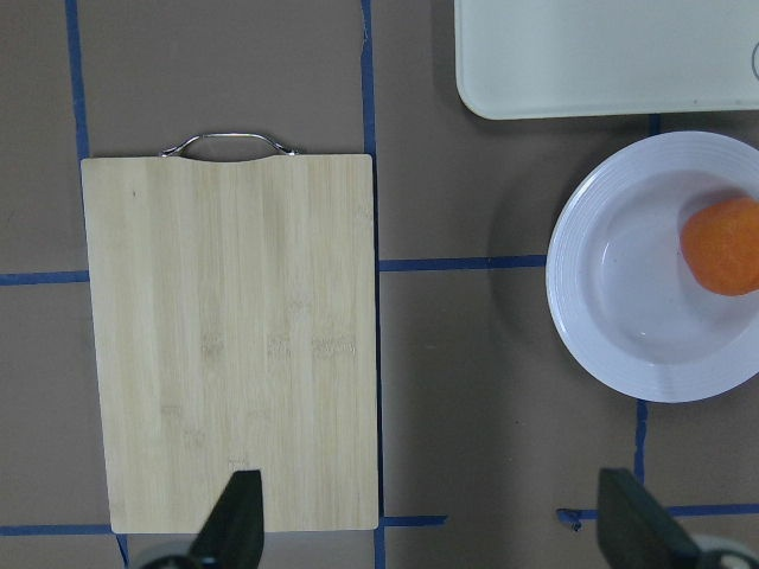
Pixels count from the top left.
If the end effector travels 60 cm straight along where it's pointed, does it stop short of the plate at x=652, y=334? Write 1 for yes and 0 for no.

0

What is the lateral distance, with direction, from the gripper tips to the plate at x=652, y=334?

Should be 22.0 cm to the right.

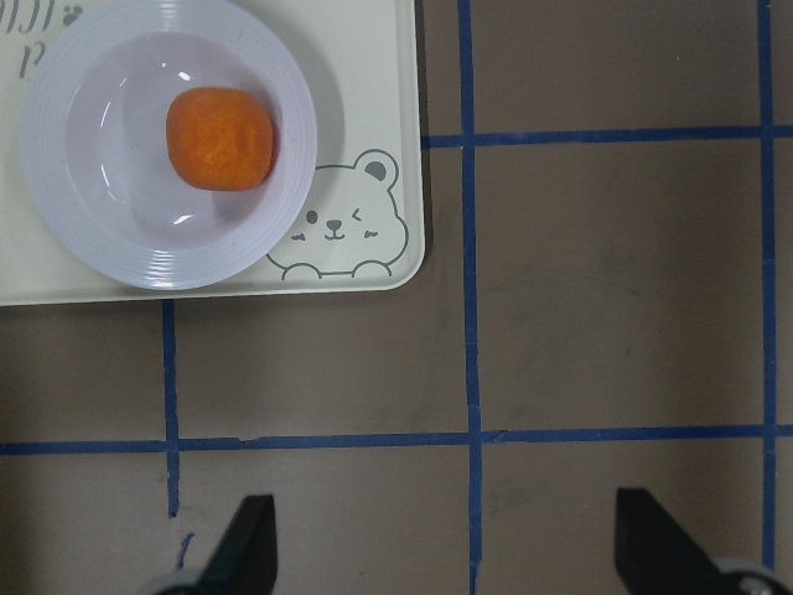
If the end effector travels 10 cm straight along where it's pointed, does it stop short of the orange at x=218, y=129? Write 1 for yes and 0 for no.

1

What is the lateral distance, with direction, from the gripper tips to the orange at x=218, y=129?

Should be 13.6 cm to the left.

